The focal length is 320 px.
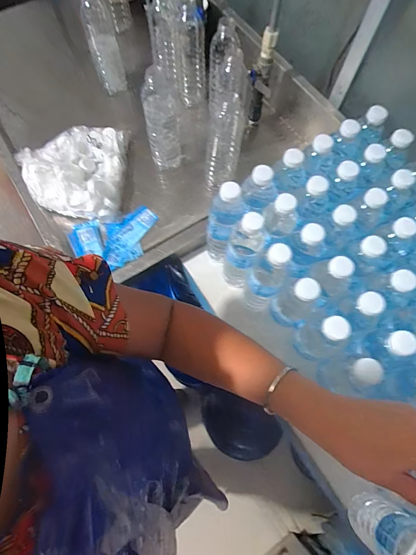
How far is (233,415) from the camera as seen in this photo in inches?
38.46

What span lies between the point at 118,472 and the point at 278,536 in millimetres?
1288

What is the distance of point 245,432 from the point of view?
36.74 inches

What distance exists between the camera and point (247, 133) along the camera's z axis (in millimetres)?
768

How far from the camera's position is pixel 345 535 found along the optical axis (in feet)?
3.638

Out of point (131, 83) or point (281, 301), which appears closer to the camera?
point (281, 301)

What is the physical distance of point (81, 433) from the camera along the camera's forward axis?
0.780 ft

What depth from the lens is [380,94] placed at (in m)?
0.610

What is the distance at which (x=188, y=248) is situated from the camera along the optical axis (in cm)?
64.8

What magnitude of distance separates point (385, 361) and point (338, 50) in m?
0.614

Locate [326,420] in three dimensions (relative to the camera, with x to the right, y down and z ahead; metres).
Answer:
(0.104, 0.125, 0.279)

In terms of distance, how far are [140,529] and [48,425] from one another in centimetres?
12.7

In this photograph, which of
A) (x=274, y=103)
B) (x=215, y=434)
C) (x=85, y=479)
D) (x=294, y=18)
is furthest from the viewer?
(x=215, y=434)

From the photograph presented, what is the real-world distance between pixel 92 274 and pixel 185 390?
1.145 m

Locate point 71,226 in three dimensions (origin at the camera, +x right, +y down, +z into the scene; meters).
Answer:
(-0.284, -0.106, 0.663)

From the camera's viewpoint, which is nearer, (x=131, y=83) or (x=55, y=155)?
(x=55, y=155)

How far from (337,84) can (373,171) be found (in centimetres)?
21.5

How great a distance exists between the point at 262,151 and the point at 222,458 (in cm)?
109.4

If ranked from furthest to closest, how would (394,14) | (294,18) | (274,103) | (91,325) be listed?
1. (274,103)
2. (294,18)
3. (394,14)
4. (91,325)

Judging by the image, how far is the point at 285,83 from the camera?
69.4 centimetres

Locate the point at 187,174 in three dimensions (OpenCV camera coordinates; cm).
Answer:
(-4.4, -22.3, 69.4)

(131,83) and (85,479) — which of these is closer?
(85,479)

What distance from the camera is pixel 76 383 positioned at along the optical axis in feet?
0.817
